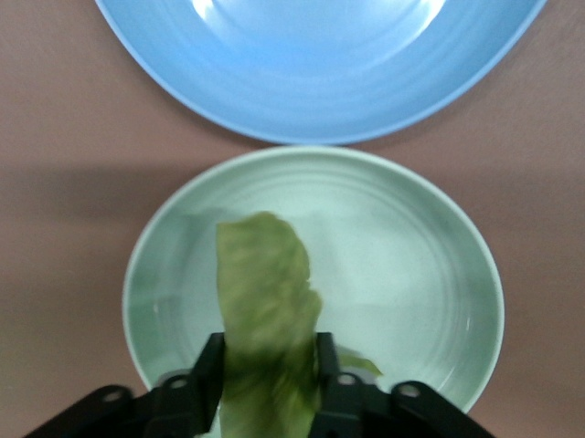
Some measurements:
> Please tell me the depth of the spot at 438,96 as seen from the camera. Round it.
approx. 15 centimeters
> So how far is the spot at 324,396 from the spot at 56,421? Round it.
approx. 8 centimeters
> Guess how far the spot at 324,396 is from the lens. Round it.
approx. 11 centimeters
